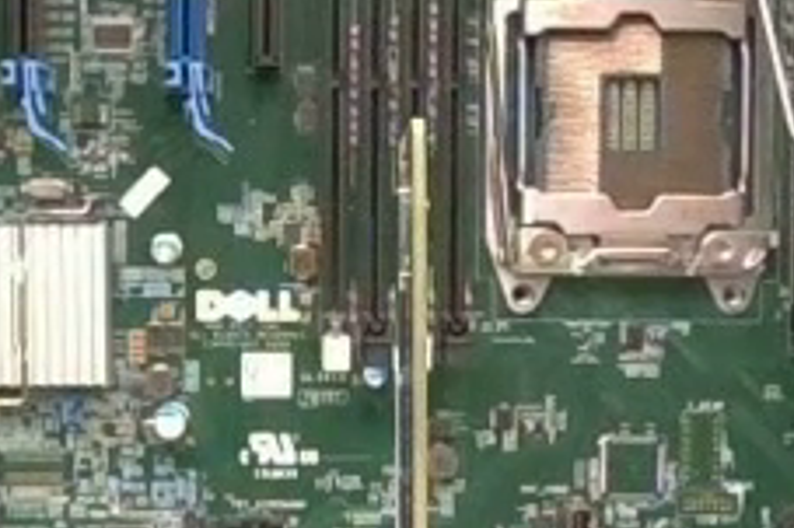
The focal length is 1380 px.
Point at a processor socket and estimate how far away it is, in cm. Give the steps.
Pixel: (624, 127)
Opposite edges: (498, 115), (753, 115)
Span in the image = 753 - 498 = 255 px
True span: about 6.7 cm
Depth = focal length * true span / span in the image = 1380 * 6.7 / 255 = 36.3 cm
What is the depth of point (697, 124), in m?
0.361
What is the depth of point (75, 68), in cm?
35.7
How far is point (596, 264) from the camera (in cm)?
35.9
